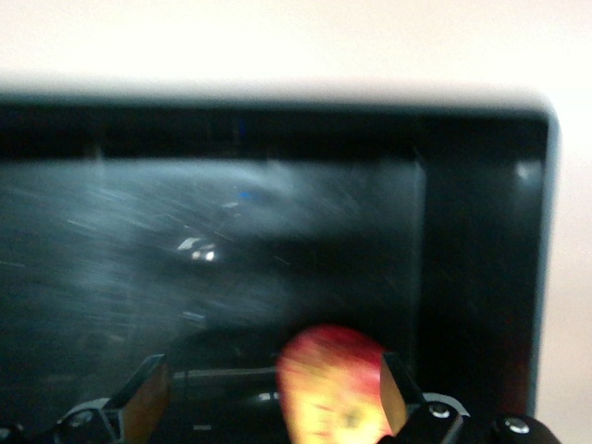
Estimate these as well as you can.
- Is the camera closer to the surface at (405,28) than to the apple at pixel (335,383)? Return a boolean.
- False
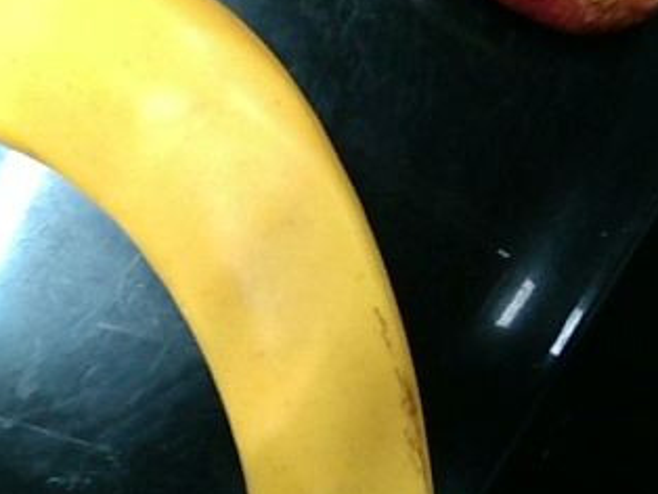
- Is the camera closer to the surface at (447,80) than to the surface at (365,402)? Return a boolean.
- False
